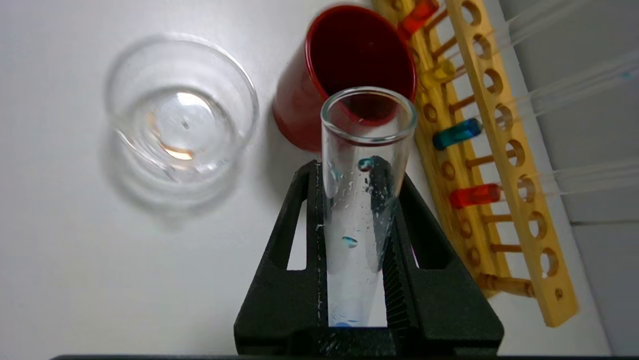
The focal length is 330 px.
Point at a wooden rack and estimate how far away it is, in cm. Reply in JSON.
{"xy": [451, 165], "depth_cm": 32.5}
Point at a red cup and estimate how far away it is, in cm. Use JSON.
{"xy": [351, 54], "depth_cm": 23.7}
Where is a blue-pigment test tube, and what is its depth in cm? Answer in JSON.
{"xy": [469, 128], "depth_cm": 27.9}
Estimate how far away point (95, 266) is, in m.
0.20
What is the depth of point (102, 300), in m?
0.20
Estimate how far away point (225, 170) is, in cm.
24.3
